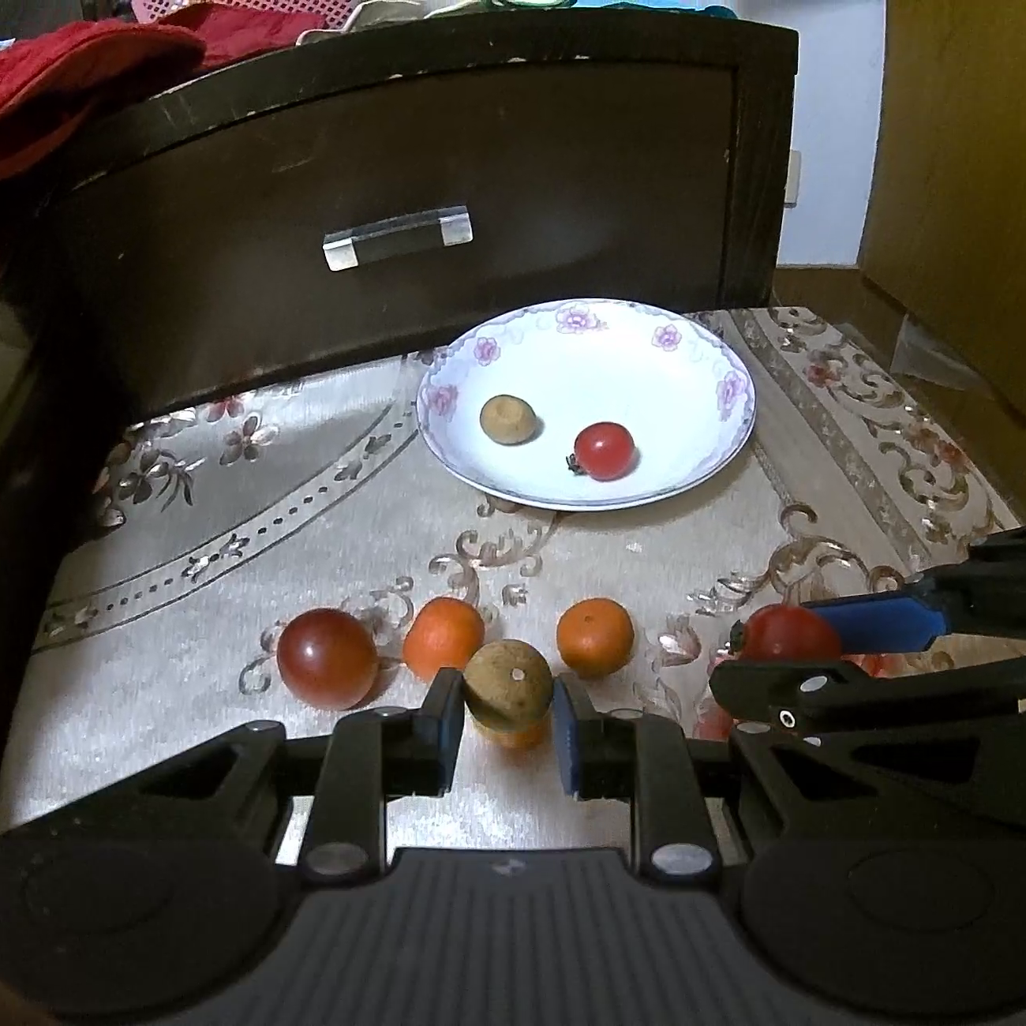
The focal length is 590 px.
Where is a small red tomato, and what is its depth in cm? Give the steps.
Location: (606, 451)
Opposite edges: (605, 422), (605, 481)
Size in pixels = 481 - 422 = 59 px
Physical size ≈ 2.9 cm
Distance = focal length * physical size / size in pixels = 590 * 2.9 / 59 = 29.0 cm
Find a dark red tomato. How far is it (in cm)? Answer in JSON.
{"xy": [327, 657], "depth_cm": 21.1}
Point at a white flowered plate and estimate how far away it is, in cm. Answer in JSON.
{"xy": [701, 466], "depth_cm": 26.6}
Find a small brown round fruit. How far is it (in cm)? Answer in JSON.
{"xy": [507, 685], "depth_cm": 14.0}
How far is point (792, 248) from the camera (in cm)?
74.8
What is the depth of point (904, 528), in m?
0.251
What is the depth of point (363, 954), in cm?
4.5
